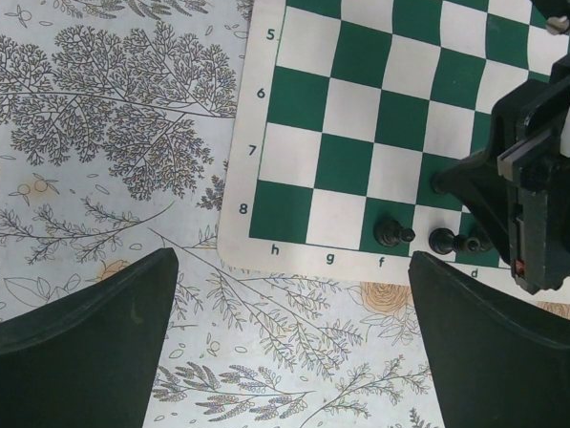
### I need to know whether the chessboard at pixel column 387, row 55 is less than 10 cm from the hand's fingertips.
nope

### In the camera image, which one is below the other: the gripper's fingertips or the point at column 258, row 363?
In the camera image, the point at column 258, row 363 is below the gripper's fingertips.

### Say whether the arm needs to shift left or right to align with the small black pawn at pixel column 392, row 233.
Looks like right.

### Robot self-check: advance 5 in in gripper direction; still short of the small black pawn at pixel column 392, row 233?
nope

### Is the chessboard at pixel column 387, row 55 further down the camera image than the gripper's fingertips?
Nope.

